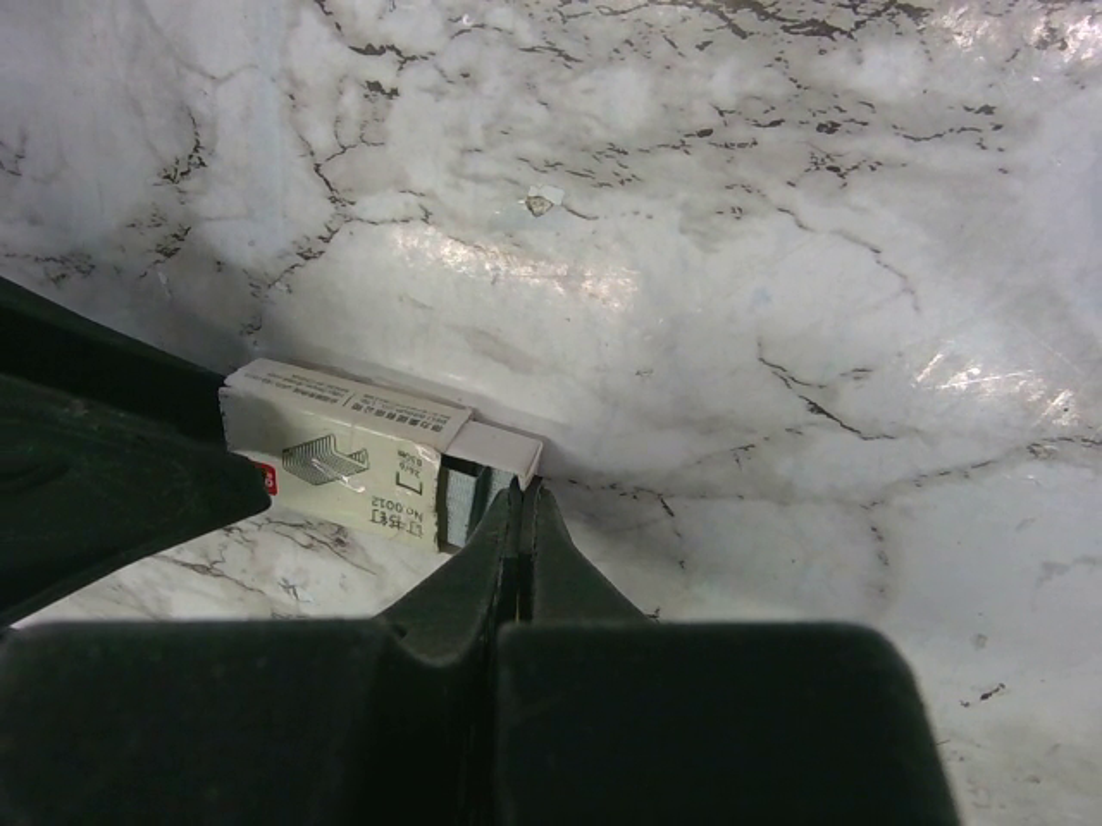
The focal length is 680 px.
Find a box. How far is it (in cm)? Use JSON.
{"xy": [357, 455], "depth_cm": 14.7}
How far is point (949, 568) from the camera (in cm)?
13.3
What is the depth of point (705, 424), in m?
0.136
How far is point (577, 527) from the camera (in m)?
0.158
